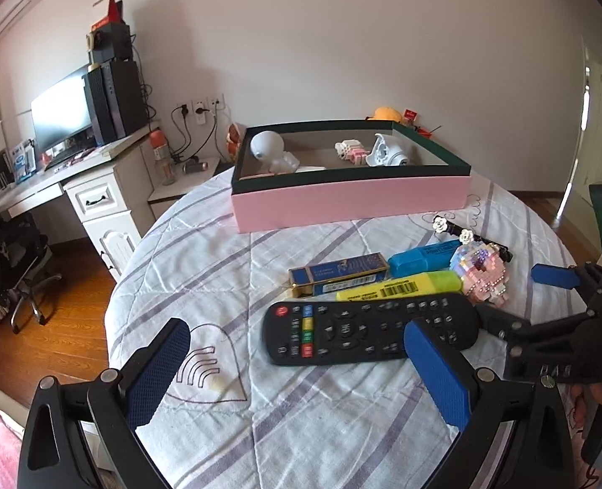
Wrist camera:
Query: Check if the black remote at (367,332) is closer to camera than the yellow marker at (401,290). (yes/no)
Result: Yes
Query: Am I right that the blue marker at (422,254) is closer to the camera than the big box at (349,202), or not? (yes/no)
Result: Yes
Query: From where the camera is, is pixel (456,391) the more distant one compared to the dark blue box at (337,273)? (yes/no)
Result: No
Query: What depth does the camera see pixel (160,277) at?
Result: 21.5cm
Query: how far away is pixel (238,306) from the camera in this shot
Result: 18.9cm
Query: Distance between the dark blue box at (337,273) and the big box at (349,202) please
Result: 9.6cm
